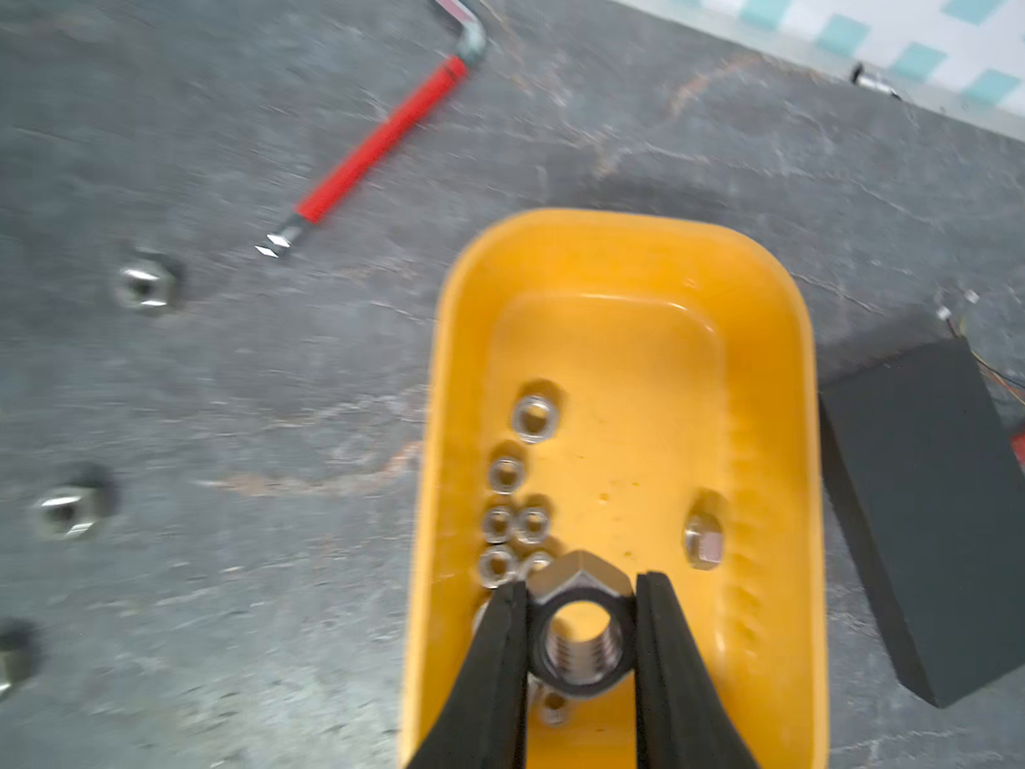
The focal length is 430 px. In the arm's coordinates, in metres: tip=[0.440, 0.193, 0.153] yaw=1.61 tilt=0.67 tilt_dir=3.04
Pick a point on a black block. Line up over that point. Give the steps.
Black block: pixel (936, 507)
Going straight down, the gripper lands at: (551, 536)
Error right in the picture: about 0.209 m
Error up in the picture: about 0.014 m
Picture right, in the arm's axes = (cos(yaw), sin(yaw)) = (cos(1.61), sin(1.61)) = (-0.039, 0.999)
Picture up, in the arm's axes = (-sin(yaw), cos(yaw)) = (-0.999, -0.039)
Move = error right * picture right + error up * picture up = 0.209 * (-0.039, 0.999) + 0.014 * (-0.999, -0.039) = (-0.022, 0.208) m
Target = tip + move = (0.440, 0.193) + (-0.022, 0.208) = (0.418, 0.401) m
Length of the move = sqrt((-0.022)^2 + 0.208^2) = 0.209 m
Lined up before the move (within 0.02 m)? 0.209 >= 0.02, so no
